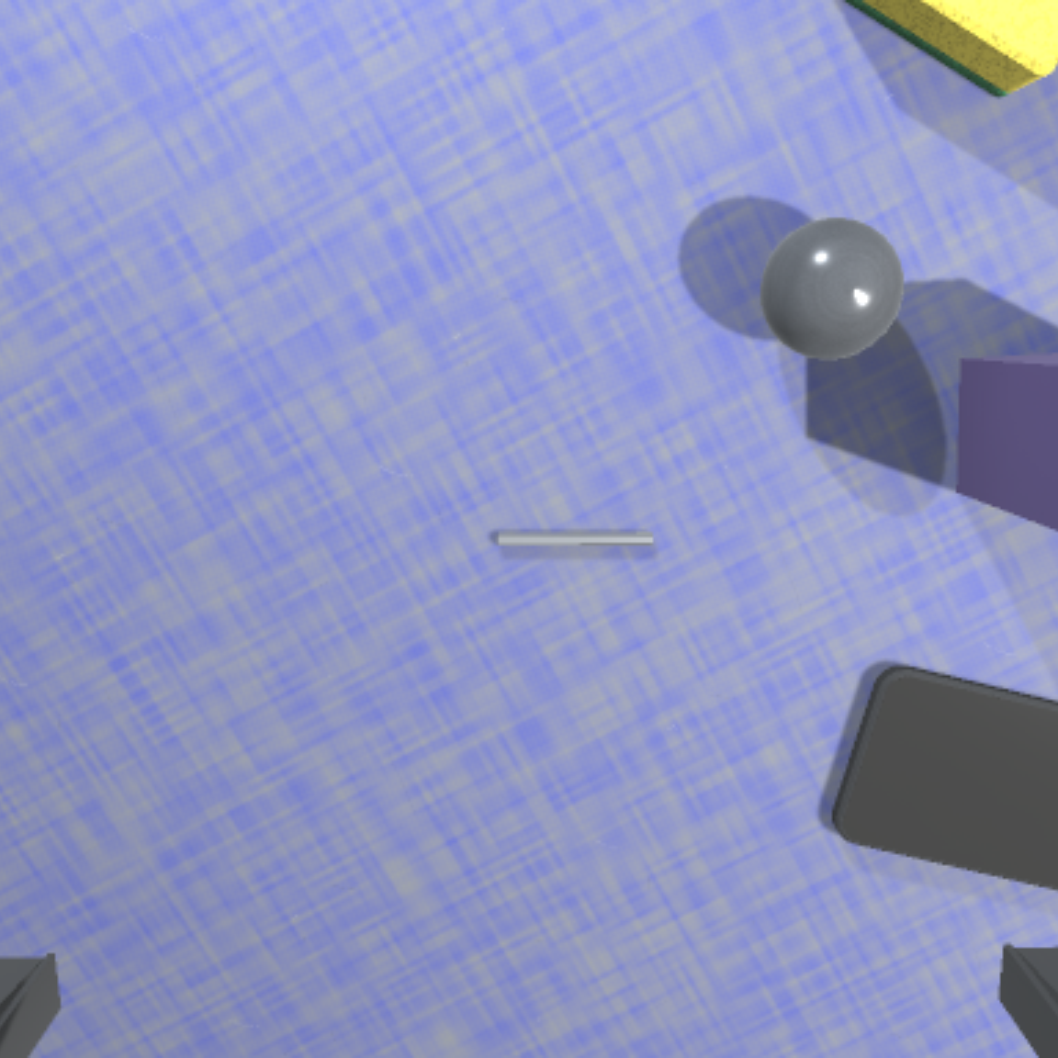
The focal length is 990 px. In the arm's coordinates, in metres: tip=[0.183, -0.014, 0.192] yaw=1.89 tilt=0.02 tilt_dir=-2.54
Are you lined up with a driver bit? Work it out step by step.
Driver bit: at (579, 538)
Where the gripper would land: (530, 531)
Offset right in the image ≈ 0.016 m
Offset up in the image ≈ -0.002 m
Image right, in the arm's axes = (cos(yaw), sin(yaw)) = (cos(1.89), sin(1.89)) = (-0.314, 0.949)
Image up, in the arm's axes = (-sin(yaw), cos(yaw)) = (-0.949, -0.314)
Move = offset right × image right + offset up × image up = 0.016 × (-0.314, 0.949) + (-0.002) × (-0.949, -0.314) = (-0.003, 0.016) m
Target = tip + move = (0.183, -0.014) + (-0.003, 0.016) = (0.180, 0.002) m
Distance to move = √((-0.003)² + 0.016²) = 0.016 m
Lined up (within 0.02 m)? 0.016 < 0.02, so yes
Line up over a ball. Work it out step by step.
Ball: at (830, 287)
Where the gripper would land: (530, 531)
Offset right in the image ≈ 0.087 m
Offset up in the image ≈ 0.081 m
Image right, in the arm's axes = (cos(yaw), sin(yaw)) = (cos(1.89), sin(1.89)) = (-0.314, 0.949)
Image up, in the arm's axes = (-sin(yaw), cos(yaw)) = (-0.949, -0.314)
Move = offset right × image right + offset up × image up = 0.087 × (-0.314, 0.949) + 0.081 × (-0.949, -0.314) = (-0.104, 0.057) m
Target = tip + move = (0.183, -0.014) + (-0.104, 0.057) = (0.079, 0.043) m
Distance to move = √((-0.104)² + 0.057²) = 0.119 m
Lined up already (within 0.02 m)? 0.119 ≥ 0.02, so no
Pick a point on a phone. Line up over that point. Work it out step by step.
Phone: at (1040, 792)
Where the gripper would land: (530, 531)
Offset right in the image ≈ 0.182 m
Offset up in the image ≈ -0.094 m
Image right, in the arm's axes = (cos(yaw), sin(yaw)) = (cos(1.89), sin(1.89)) = (-0.314, 0.949)
Image up, in the arm's axes = (-sin(yaw), cos(yaw)) = (-0.949, -0.314)
Move = offset right × image right + offset up × image up = 0.182 × (-0.314, 0.949) + (-0.094) × (-0.949, -0.314) = (0.032, 0.202) m
Target = tip + move = (0.183, -0.014) + (0.032, 0.202) = (0.215, 0.188) m
Distance to move = √(0.032² + 0.202²) = 0.205 m
Lined up already (within 0.02 m)? 0.205 ≥ 0.02, so no
